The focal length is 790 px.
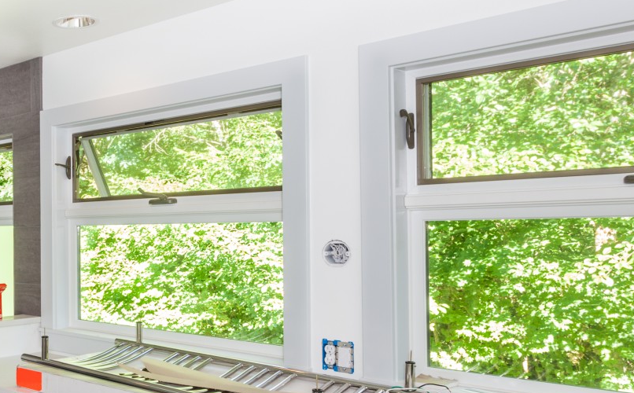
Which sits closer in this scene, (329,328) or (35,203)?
(329,328)

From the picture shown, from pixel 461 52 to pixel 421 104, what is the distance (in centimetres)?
24

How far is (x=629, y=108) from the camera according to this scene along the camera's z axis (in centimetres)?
227

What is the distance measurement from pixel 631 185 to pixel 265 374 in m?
1.17

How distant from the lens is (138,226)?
336cm

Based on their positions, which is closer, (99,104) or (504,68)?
(504,68)

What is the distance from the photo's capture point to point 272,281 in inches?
115

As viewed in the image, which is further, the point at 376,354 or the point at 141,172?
the point at 141,172

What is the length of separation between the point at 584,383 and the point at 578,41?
91 cm

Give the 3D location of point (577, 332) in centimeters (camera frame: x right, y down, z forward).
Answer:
(67, 37, 235)

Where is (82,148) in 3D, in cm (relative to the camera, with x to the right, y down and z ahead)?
(-109, -23, 356)

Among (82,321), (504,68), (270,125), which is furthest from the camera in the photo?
(82,321)

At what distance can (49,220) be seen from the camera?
3.53m

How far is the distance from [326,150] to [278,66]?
0.35m

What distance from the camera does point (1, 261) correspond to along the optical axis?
4168 millimetres

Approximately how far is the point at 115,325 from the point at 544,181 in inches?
76.5

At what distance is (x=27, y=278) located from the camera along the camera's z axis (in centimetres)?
367

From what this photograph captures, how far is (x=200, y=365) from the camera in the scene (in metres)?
2.74

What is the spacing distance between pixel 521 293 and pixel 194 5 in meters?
1.50

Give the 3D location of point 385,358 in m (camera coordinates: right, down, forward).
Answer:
(0.19, 0.48, 2.49)

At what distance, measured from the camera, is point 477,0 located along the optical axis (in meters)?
2.36

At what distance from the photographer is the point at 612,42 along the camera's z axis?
225 cm

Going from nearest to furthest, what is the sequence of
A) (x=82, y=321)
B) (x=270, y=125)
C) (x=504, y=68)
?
(x=504, y=68), (x=270, y=125), (x=82, y=321)
